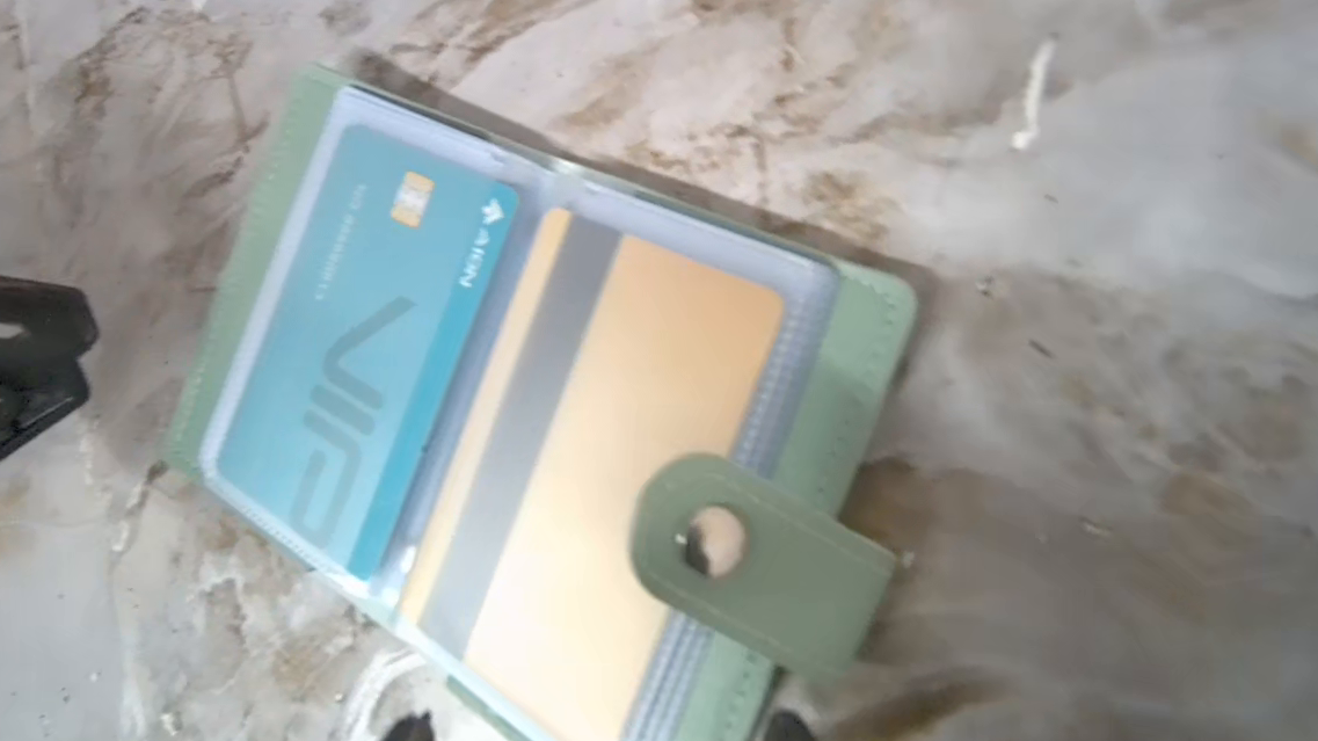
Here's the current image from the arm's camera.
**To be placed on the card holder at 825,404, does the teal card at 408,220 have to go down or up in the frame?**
Down.

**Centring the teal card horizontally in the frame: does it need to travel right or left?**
Right.

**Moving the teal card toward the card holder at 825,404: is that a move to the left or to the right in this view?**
Right.

